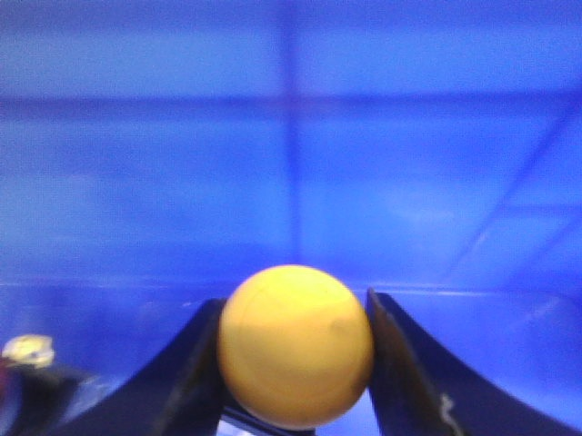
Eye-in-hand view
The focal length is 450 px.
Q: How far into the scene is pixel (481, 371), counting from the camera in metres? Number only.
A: 0.197
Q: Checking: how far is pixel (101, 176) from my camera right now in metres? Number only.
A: 0.140
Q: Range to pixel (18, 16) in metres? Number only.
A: 0.093
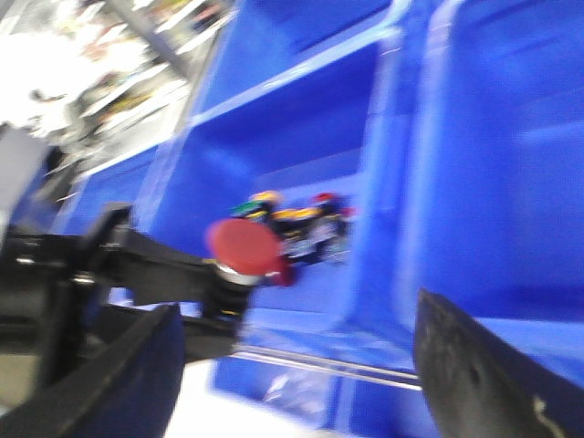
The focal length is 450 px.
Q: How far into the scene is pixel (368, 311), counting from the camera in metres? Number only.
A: 0.354
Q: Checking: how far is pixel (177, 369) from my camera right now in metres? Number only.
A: 0.109
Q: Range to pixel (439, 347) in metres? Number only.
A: 0.099
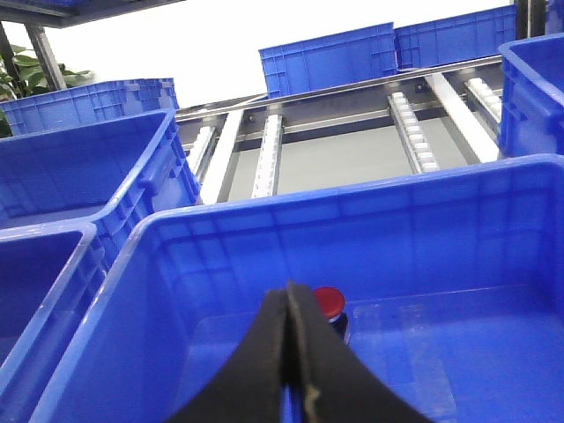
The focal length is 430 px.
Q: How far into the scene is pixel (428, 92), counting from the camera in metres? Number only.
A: 1.042
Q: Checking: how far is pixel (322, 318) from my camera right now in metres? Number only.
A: 0.094
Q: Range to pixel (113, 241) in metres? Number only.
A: 0.503
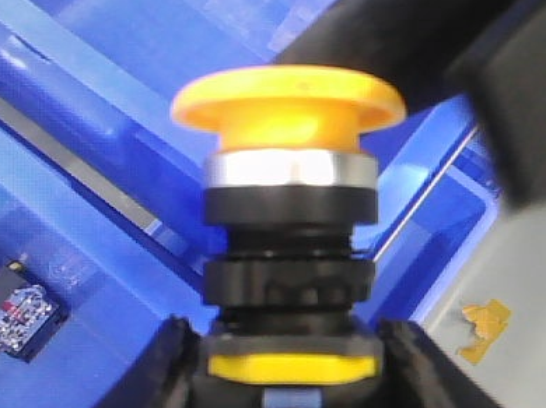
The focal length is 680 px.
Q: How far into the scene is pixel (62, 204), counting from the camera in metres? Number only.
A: 0.248
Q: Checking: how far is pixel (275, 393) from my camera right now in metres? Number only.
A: 0.105
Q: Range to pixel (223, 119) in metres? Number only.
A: 0.108
